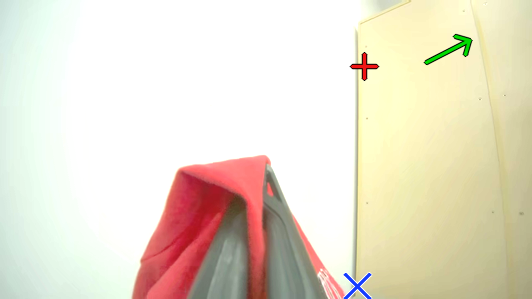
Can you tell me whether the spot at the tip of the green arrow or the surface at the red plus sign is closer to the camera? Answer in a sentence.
The spot at the tip of the green arrow and the surface at the red plus sign differ in depth, and the closer of them is the spot at the tip of the green arrow.

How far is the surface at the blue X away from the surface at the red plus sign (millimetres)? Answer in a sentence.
The estimated distance from the surface at the red plus sign to the surface at the blue X is 915 millimeters.

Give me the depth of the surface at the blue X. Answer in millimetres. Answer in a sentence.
Measured from the camera, the surface at the blue X is 779 millimeters away.

